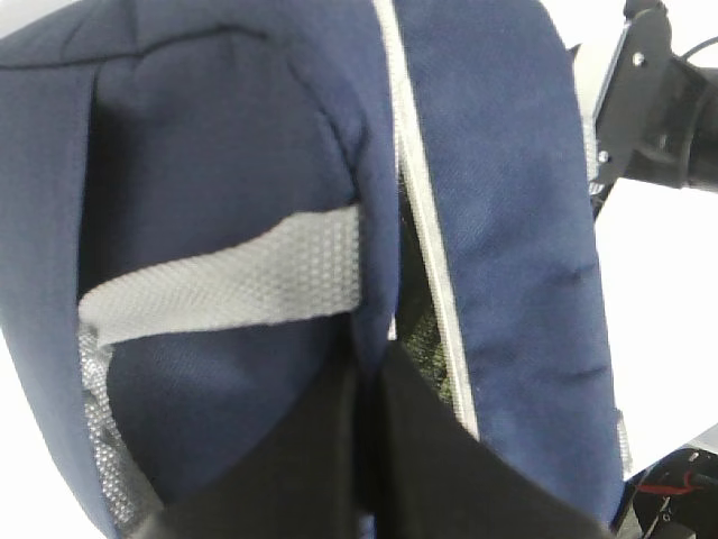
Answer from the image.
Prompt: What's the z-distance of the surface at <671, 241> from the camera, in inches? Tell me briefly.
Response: The camera is separated from the surface at <671, 241> by 21.2 in.

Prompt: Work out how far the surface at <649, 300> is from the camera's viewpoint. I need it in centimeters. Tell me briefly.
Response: Seen from the camera, the surface at <649, 300> lies at a depth of 52.8 cm.

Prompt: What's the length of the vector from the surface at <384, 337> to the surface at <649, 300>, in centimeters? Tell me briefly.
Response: The distance from the surface at <384, 337> to the surface at <649, 300> is 50.1 cm.

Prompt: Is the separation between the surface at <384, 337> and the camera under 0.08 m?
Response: No.

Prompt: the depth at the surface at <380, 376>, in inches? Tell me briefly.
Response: The surface at <380, 376> sits 3.9 in from the camera.

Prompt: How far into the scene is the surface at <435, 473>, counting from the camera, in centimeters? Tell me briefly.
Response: Measured from the camera, the surface at <435, 473> is 6.9 cm away.

